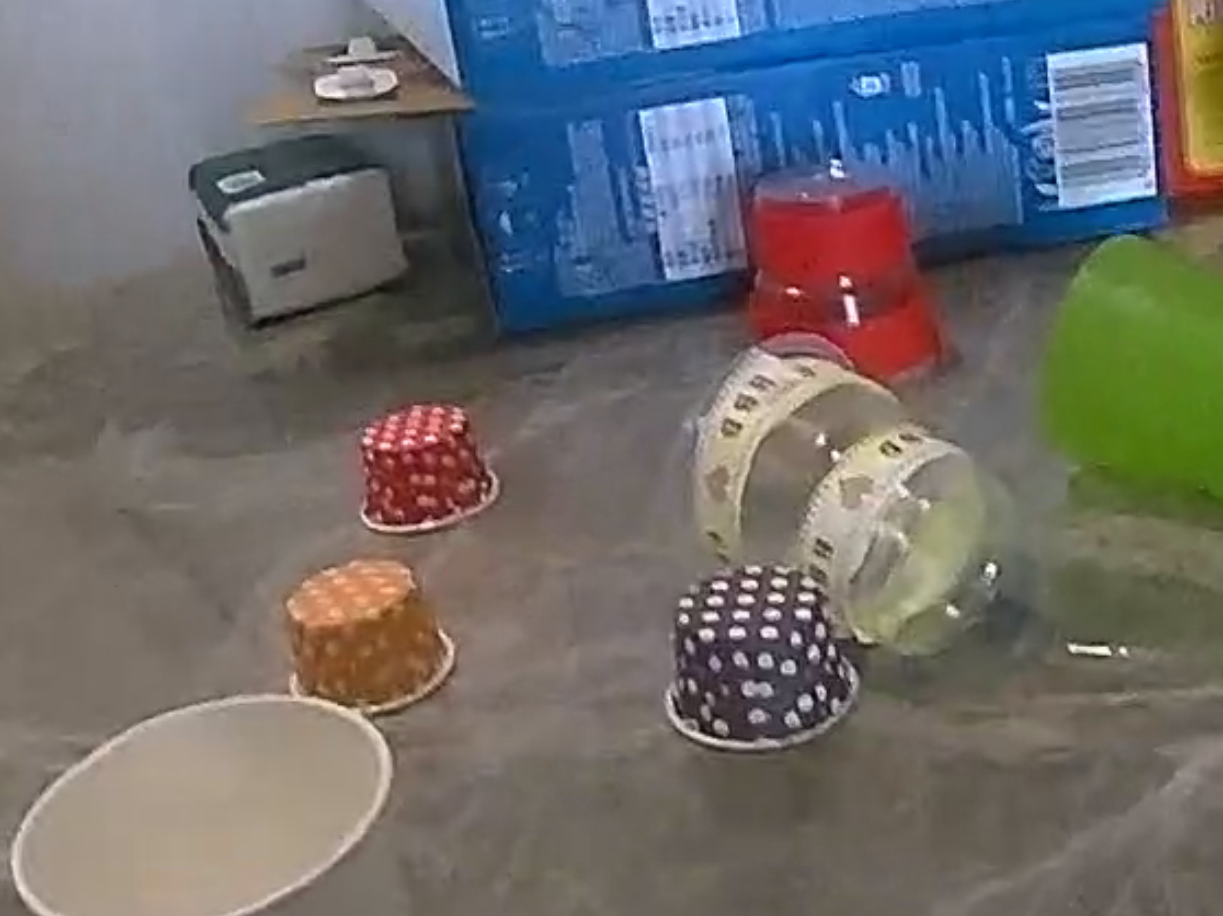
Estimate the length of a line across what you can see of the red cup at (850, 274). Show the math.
True span ≈ 6.5 cm
Edges: (750, 303), (915, 257)
Apparent span = √((915 - 750)² + (303 - 257)²) = 171 px
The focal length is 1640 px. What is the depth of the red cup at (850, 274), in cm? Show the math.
Depth = focal length × true span / apparent span = 1640 × 6.5 / 171 = 62.3 cm
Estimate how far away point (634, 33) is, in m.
0.654
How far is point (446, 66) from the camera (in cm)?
65.3
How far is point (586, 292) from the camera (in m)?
0.711
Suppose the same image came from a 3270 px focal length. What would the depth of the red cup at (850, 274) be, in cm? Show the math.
Depth = focal length × true span / apparent span = 3270 × 6.5 / 171 = 124.3 cm
